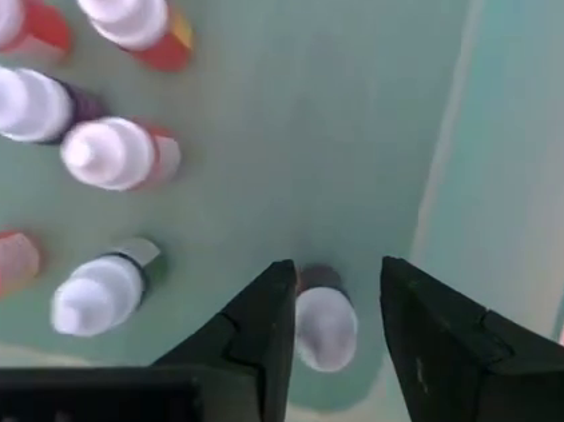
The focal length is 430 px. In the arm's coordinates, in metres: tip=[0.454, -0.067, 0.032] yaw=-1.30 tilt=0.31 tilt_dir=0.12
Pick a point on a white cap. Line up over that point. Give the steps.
White cap: pixel (326, 321)
Where the gripper would land: (318, 245)
Gap right in the picture ≈ -0.001 m
Gap up in the picture ≈ -0.012 m
Picture right, in the arm's axes = (cos(yaw), sin(yaw)) = (cos(-1.30), sin(-1.30)) = (0.267, -0.964)
Picture up, in the arm's axes = (-sin(yaw), cos(yaw)) = (0.964, 0.267)
Move = gap right × picture right + gap up × picture up = -0.001 × (0.267, -0.964) + (-0.012) × (0.964, 0.267) = (-0.012, -0.002) m
Goal = tip + move = (0.454, -0.067) + (-0.012, -0.002) = (0.442, -0.069) m
Length of the move = √((-0.012)² + (-0.002)²) = 0.012 m
Lined up before moving (within 0.02 m)? 0.012 < 0.02, so yes
